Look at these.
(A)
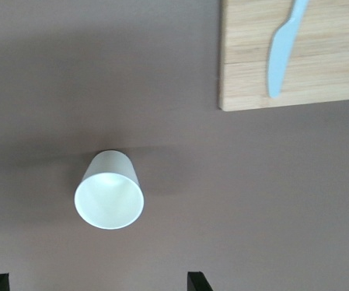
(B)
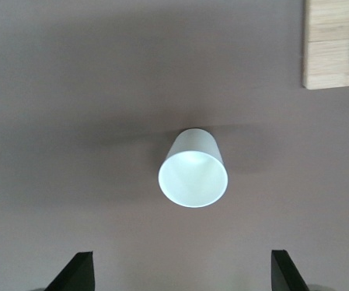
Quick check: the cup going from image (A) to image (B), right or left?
right
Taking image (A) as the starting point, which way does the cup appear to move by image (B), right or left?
right
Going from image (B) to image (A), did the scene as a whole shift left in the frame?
yes
